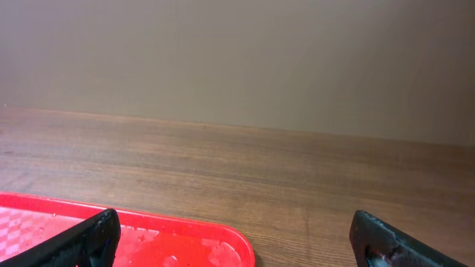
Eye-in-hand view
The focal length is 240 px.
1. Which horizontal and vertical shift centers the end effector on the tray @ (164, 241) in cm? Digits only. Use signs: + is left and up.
[8.9, -17.6]
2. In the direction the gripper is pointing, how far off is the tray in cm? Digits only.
14.2
